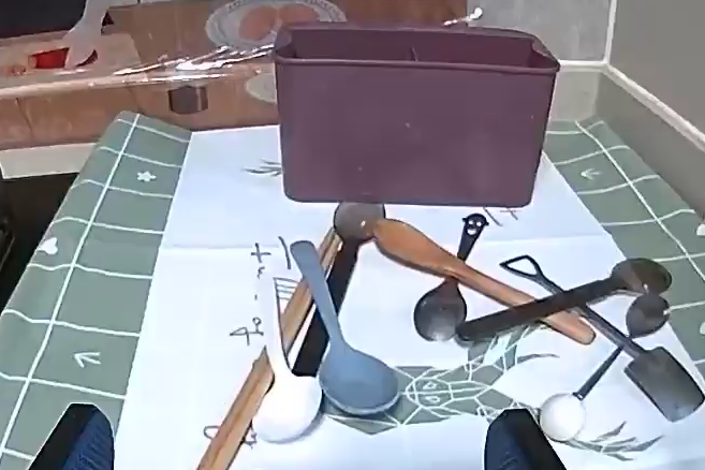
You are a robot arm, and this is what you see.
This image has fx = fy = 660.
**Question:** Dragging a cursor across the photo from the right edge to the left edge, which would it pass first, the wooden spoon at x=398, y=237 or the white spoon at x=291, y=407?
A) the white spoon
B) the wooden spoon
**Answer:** B

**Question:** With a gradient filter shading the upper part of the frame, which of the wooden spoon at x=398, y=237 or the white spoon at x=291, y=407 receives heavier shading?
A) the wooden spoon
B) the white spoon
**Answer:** A

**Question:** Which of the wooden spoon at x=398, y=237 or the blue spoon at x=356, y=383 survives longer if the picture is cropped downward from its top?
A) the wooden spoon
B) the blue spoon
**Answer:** B

